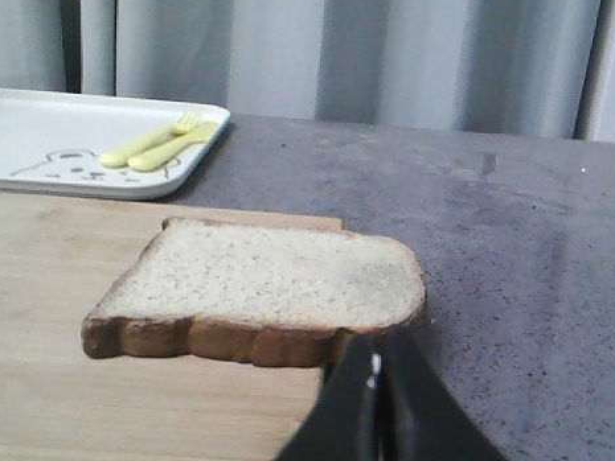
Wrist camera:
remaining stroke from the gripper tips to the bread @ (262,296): 0.16 m.
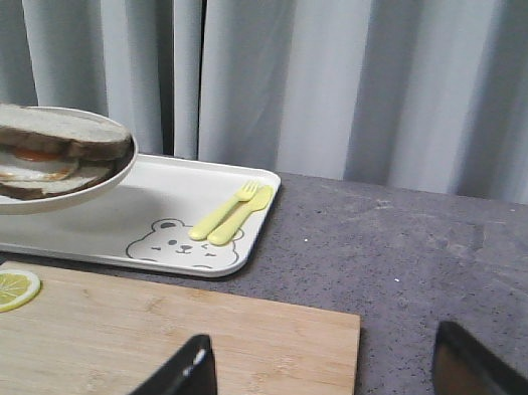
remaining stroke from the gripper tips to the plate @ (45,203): 0.32 m.
